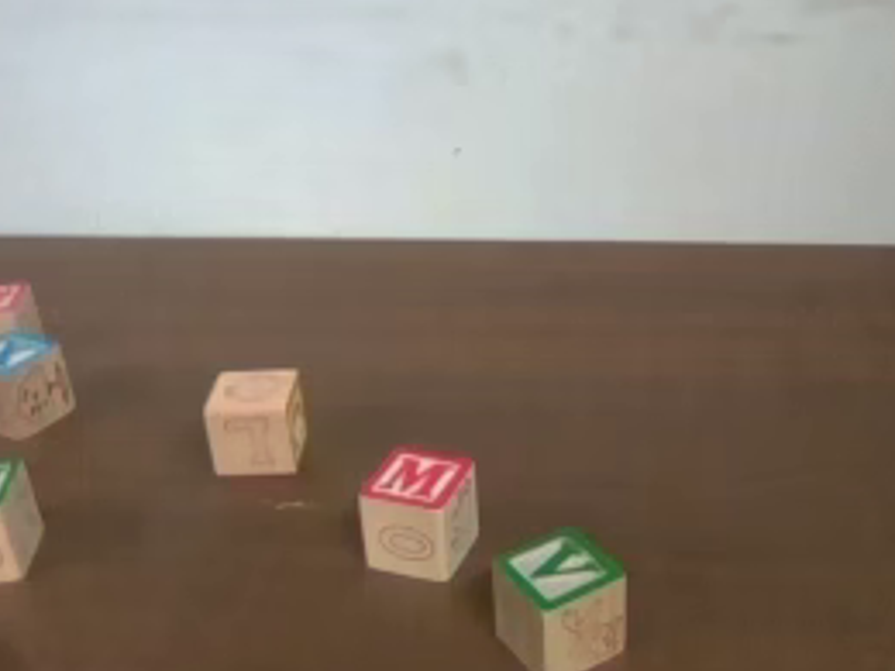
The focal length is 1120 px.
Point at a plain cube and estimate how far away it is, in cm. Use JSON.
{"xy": [253, 411], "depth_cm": 41.2}
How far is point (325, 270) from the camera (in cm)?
59.0
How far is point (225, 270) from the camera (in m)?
0.589
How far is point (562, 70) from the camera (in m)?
0.578
